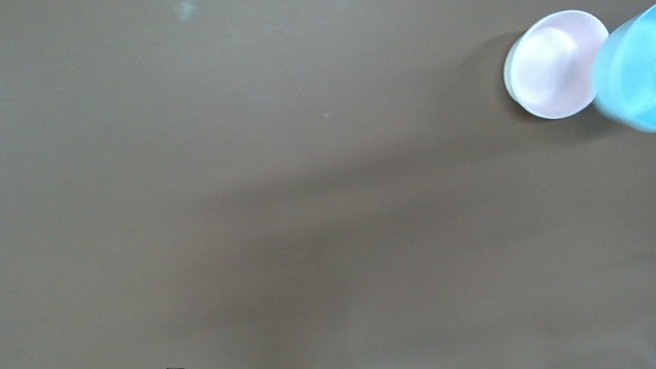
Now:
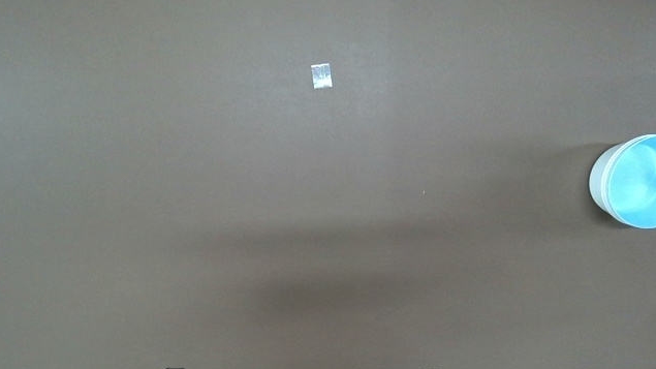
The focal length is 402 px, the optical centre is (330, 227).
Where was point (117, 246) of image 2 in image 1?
[28, 239]
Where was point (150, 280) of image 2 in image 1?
[73, 266]
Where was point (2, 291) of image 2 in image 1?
out of view
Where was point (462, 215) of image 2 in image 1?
[373, 139]
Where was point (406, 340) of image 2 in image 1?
[344, 277]
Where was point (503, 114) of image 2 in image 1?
[395, 19]
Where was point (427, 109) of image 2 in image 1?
[310, 29]
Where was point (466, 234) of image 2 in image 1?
[382, 158]
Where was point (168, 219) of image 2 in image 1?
[72, 202]
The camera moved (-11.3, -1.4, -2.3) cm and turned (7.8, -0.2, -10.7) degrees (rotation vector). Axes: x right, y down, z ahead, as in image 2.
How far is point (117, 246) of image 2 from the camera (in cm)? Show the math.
In image 1: (28, 239)
Lens distortion: small
Without the rotation = (28, 239) rotated by (-7.8, 0.2, 10.7) degrees = (27, 237)
Disparity in x = 27 - 117 = -90 px
Pixels from centre = 27 - 330 = -303 px
Depth = (focal length · move right - pixels from centre · move ahead) / disparity = (402 · (-11.3) - (-303) · (-2.3)) / (-90) = (-4542.6 - 696.9) / (-90) = -5239.5 / (-90) = 58.2 cm
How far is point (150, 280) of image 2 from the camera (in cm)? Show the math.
In image 1: (73, 266)
Lens distortion: small
Without the rotation = (73, 266) rotated by (-7.8, 0.2, 10.7) degrees = (63, 272)
Disparity in x = 63 - 150 = -87 px
Pixels from centre = 63 - 330 = -267 px
Depth = (focal length · move right - pixels from centre · move ahead) / disparity = (402 · (-11.3) - (-267) · (-2.3)) / (-87) = (-4542.6 - 614.1) / (-87) = -5156.7 / (-87) = 59.3 cm
